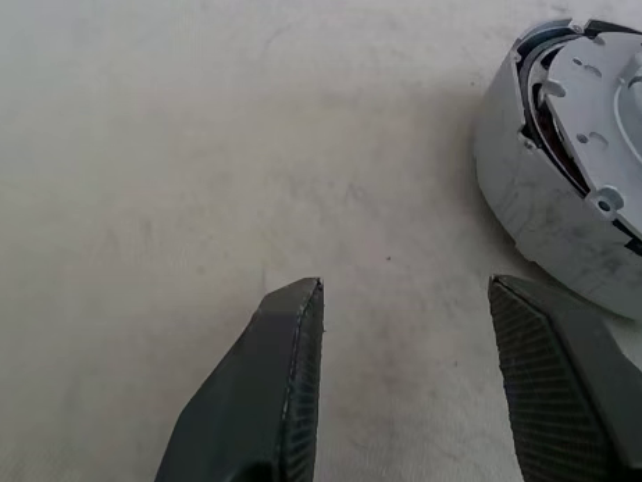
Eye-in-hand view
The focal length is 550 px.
From the camera, how far is the motor housing near (553, 221)? Give it in inches. Answer in JSON.
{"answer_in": 4.7}
How far does pixel (31, 410) lie from the point of view of this shot? Give it in inches. Answer in JSON.
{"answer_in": 4.2}
Report the point-to-point distance between the motor housing near (553, 221) and pixel (27, 292). Give it in inches. Answer in JSON.
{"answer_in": 4.6}
Of the two, pixel (307, 145) and pixel (56, 228), which is closest to the camera? Answer in JSON.
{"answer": "pixel (56, 228)"}
Give me the range from the camera to pixel (463, 196). Give it in inches. Answer in JSON.
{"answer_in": 5.9}
